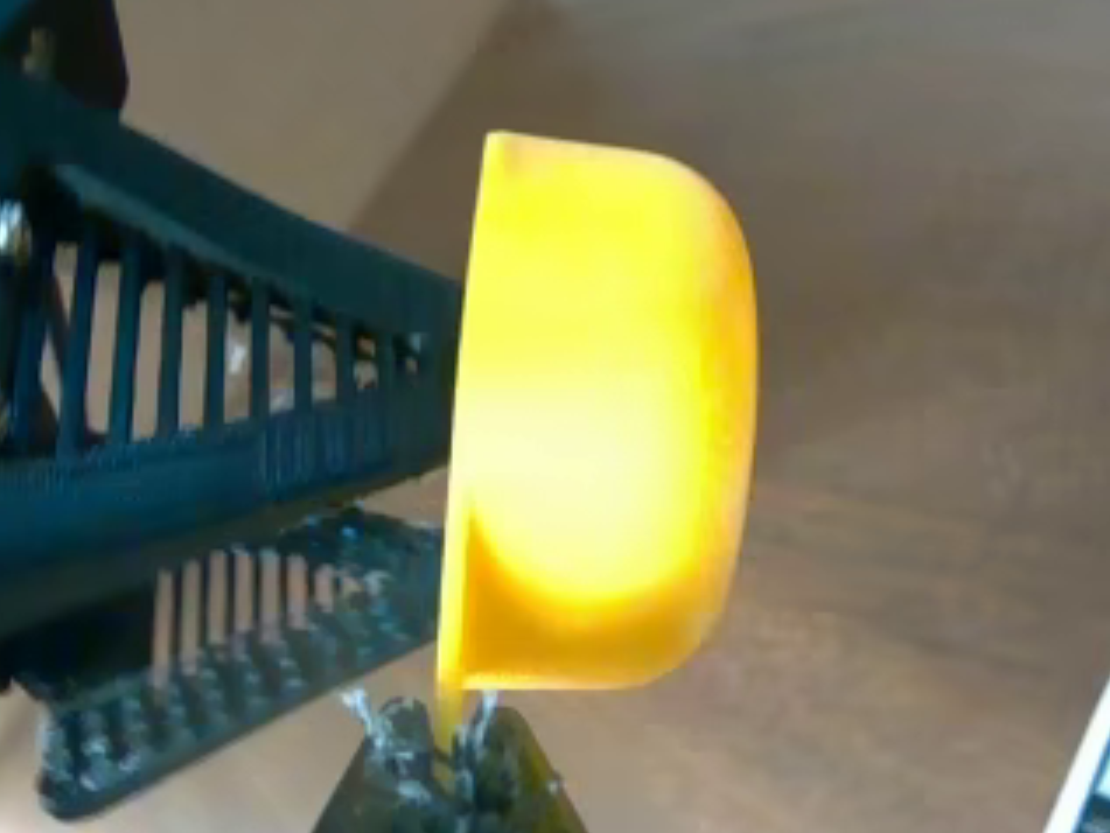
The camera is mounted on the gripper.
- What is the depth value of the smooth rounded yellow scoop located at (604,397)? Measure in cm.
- It's 9.7 centimeters away.
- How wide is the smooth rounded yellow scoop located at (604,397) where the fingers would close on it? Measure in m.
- I'd put it at 0.026 meters.
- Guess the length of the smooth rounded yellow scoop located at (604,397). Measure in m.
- It's about 0.049 meters long.
